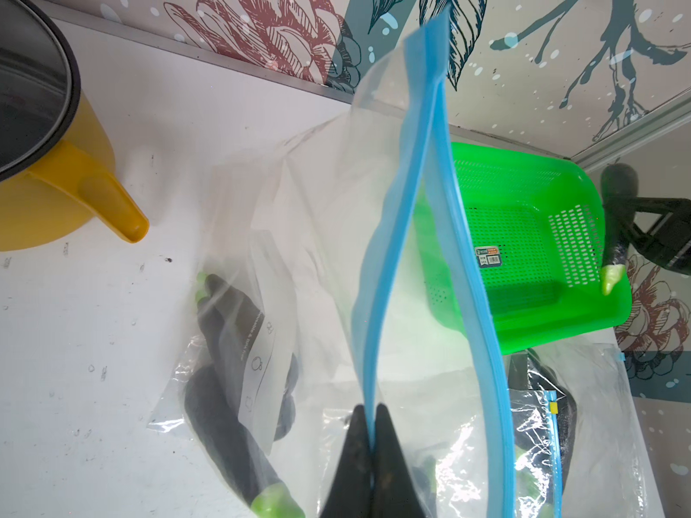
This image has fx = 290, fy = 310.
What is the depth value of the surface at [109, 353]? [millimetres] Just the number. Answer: 291
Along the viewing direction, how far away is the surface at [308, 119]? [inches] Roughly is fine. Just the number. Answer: 17
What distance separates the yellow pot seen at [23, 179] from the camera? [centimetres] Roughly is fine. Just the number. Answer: 21
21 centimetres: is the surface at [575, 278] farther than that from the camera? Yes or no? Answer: Yes
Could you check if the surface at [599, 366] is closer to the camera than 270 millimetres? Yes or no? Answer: No
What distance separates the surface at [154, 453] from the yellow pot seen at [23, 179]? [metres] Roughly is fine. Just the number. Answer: 0.23
